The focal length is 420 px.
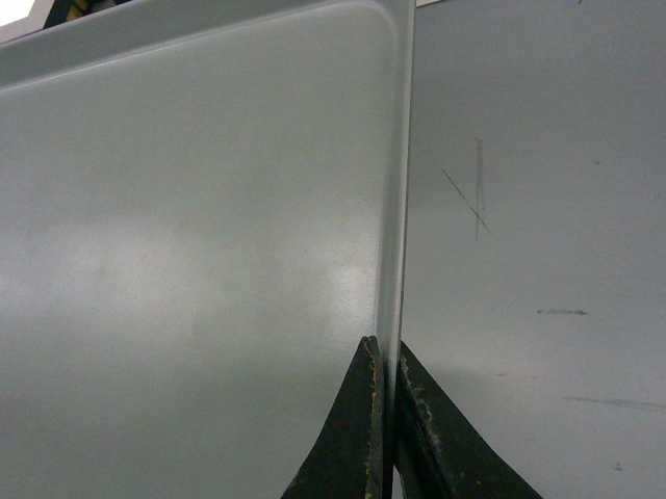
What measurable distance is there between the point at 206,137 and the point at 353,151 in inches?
2.24

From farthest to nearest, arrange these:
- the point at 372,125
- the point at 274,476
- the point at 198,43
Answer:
1. the point at 198,43
2. the point at 372,125
3. the point at 274,476

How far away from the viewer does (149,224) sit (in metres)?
0.144

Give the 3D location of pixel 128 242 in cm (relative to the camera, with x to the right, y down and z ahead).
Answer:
(-7.4, -0.5, 14.4)

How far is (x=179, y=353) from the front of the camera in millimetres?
124

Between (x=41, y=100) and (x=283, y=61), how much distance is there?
0.398 feet

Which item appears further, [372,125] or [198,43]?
[198,43]

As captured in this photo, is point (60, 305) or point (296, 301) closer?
point (296, 301)

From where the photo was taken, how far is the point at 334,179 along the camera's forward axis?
4.96 inches

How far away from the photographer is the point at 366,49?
5.44 inches

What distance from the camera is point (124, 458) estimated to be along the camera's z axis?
12.1 cm

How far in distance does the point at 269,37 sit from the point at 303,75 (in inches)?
0.96

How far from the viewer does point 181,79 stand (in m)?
0.162

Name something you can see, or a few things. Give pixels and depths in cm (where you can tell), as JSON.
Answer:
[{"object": "grey floor", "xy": [531, 261]}, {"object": "tray", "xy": [199, 239], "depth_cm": 13.5}]

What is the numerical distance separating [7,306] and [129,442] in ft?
0.259

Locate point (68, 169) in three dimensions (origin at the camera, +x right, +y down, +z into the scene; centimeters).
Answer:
(-11.0, -3.5, 16.7)

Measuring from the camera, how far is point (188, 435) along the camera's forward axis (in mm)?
116

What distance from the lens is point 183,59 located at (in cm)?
16.5
